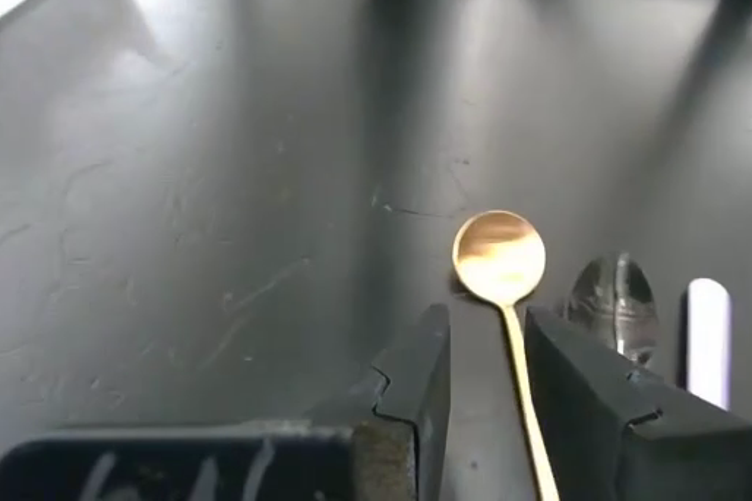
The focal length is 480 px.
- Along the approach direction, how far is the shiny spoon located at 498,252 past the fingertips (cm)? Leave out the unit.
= 9.2
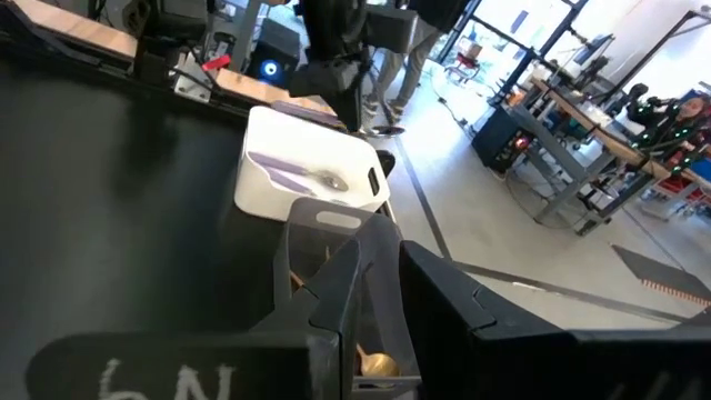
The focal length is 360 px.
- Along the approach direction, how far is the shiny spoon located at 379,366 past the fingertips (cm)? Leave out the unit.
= 18.0
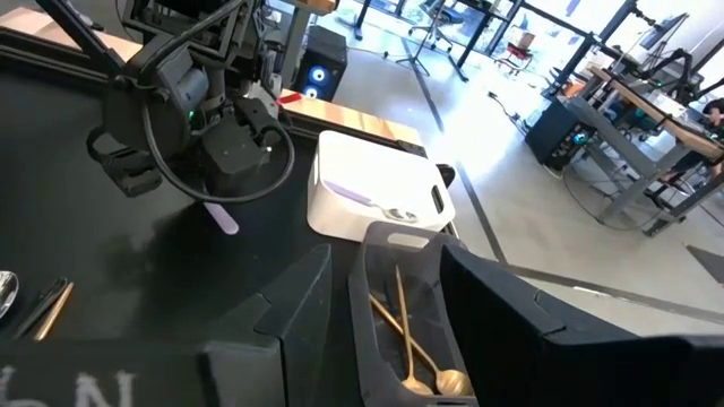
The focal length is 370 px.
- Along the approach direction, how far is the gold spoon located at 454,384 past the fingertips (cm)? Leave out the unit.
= 19.4
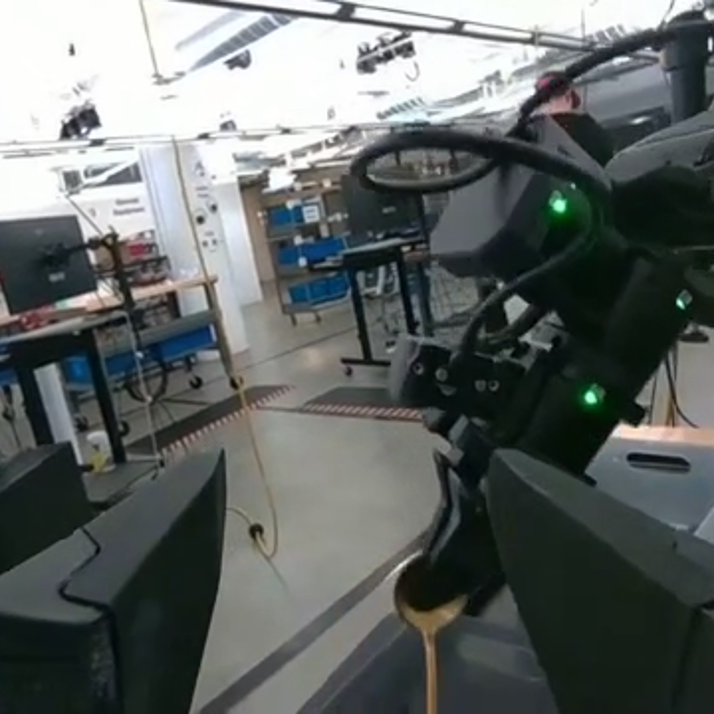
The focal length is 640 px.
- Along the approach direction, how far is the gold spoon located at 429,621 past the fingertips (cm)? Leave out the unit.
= 16.7
